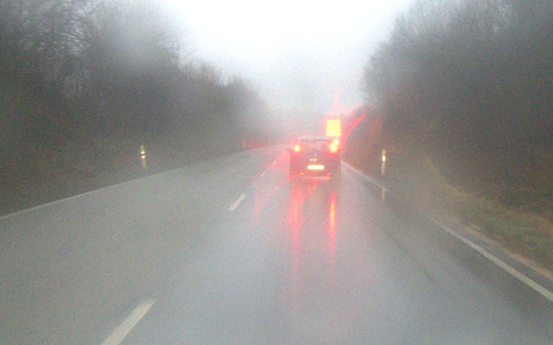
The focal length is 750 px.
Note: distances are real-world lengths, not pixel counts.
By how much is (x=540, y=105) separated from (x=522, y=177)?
2.39m

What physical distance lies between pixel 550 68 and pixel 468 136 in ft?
50.2

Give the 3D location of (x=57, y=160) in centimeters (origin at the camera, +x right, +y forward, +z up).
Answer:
(-782, 2722, 44)

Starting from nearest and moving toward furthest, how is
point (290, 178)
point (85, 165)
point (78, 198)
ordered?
point (78, 198) → point (290, 178) → point (85, 165)

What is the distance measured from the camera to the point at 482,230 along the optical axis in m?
12.3

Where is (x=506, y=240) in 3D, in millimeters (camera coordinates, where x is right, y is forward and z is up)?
(3464, 11166, -979)

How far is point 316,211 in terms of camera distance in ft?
75.4

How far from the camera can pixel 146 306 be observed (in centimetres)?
675

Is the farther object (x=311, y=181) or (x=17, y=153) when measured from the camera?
(x=17, y=153)

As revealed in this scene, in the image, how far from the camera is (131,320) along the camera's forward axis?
20.6ft

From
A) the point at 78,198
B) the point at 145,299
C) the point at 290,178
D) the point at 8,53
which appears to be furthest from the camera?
the point at 8,53

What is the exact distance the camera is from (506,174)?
25057mm

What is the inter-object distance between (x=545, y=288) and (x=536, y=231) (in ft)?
12.7

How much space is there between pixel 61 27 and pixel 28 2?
4756 millimetres

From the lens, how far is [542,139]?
23.2 meters

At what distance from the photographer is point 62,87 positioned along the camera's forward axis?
112 feet

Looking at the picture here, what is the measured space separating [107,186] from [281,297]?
14.1 meters

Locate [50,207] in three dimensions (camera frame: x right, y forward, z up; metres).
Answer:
(-4.68, 15.86, -0.69)

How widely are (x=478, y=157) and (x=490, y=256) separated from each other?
100ft

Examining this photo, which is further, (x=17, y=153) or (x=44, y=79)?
(x=44, y=79)

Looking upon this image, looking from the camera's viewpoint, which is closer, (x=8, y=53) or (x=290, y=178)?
(x=290, y=178)

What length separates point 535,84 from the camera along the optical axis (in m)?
24.8

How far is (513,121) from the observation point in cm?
2562
